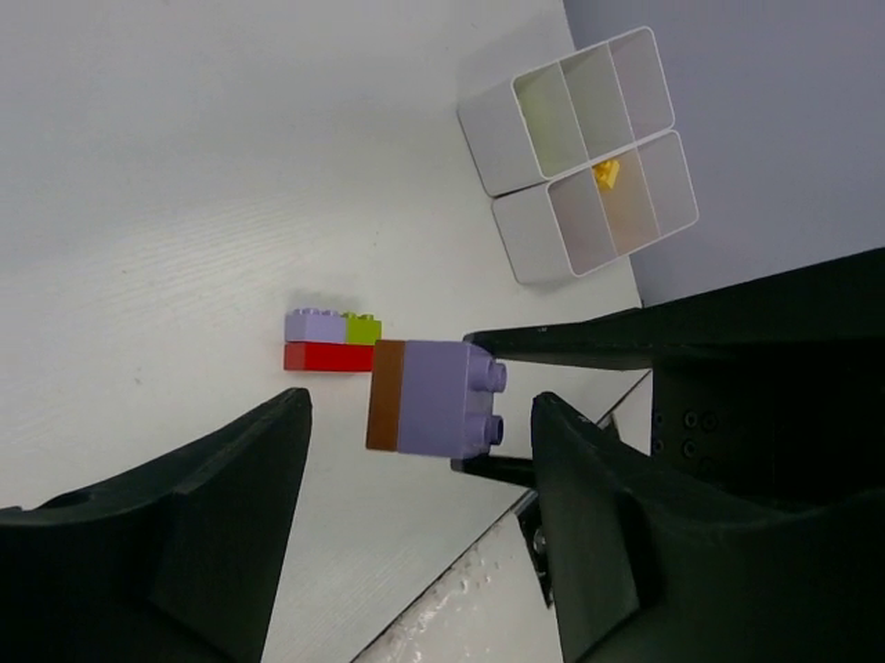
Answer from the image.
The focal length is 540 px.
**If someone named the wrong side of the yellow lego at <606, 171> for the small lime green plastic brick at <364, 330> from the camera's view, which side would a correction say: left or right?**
left

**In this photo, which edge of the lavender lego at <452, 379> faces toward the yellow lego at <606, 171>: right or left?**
right

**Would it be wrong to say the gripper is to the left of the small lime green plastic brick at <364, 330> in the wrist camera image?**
yes

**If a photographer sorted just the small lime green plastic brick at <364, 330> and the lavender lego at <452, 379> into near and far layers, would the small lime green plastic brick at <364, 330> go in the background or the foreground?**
the background

